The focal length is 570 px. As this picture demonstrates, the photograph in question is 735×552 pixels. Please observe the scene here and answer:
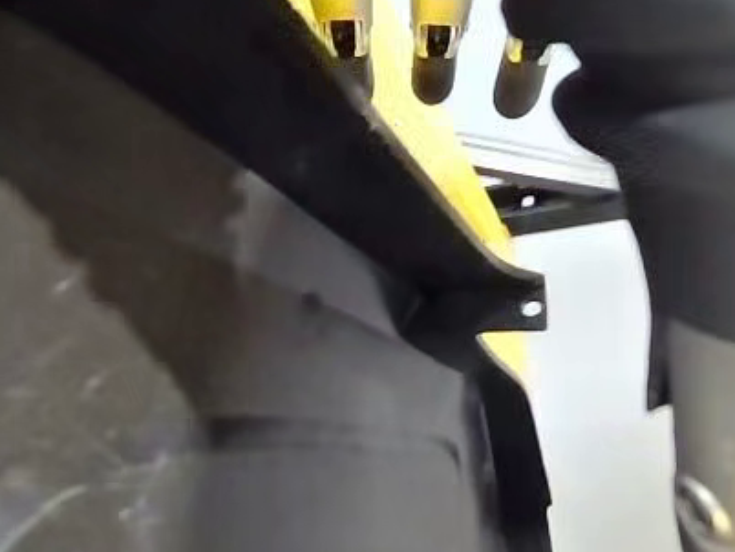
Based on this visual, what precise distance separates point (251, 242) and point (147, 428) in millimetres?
51

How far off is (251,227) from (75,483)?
0.069 metres

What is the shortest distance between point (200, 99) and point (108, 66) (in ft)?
0.060

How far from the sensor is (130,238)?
119 millimetres

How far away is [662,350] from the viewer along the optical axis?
7.6 centimetres

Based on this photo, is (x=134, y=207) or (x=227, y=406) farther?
(x=227, y=406)

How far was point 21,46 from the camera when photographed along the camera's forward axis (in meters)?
0.102

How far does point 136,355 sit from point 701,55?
11.2 centimetres

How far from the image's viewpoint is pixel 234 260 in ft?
0.473

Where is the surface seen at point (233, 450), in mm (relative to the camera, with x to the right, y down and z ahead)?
(-32, 42, 141)

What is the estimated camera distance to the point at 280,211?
16.1 centimetres

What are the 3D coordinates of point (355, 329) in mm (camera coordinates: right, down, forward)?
(-4, 18, 190)

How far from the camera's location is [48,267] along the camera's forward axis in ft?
0.345

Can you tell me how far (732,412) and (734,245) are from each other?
0.94 inches

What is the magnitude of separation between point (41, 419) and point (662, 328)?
0.102m

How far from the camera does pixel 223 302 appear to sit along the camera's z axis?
0.140 metres

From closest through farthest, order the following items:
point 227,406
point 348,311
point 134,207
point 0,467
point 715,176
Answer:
point 715,176 < point 0,467 < point 134,207 < point 227,406 < point 348,311

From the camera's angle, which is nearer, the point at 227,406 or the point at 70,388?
the point at 70,388

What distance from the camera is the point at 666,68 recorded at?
5.1 centimetres

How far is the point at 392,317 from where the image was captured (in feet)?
0.697

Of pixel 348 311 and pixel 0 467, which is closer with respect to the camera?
pixel 0 467

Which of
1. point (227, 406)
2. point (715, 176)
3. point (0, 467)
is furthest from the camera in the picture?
point (227, 406)

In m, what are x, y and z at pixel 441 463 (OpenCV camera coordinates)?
(0.030, 0.076, 0.238)
